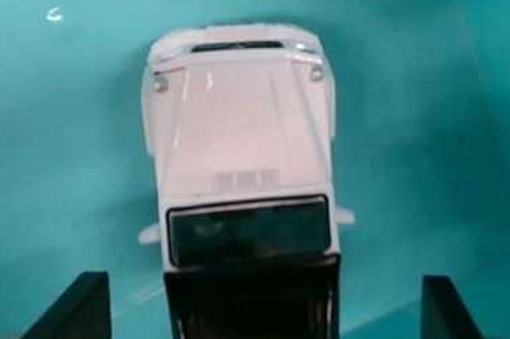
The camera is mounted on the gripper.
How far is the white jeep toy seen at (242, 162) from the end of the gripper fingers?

4.9 centimeters in a straight line.

